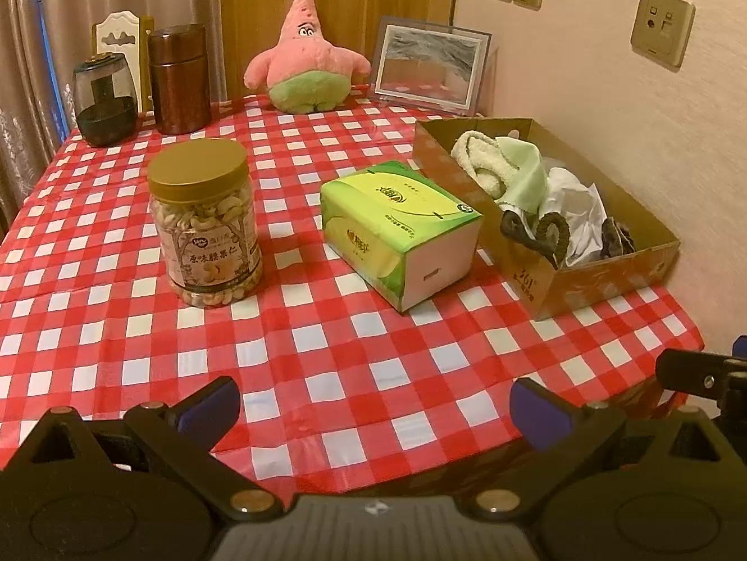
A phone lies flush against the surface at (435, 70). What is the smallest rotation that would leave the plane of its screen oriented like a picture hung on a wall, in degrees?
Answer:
15
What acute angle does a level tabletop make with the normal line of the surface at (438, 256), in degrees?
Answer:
1
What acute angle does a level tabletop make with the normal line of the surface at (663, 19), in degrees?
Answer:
1
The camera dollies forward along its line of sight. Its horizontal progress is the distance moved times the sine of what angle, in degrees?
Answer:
46
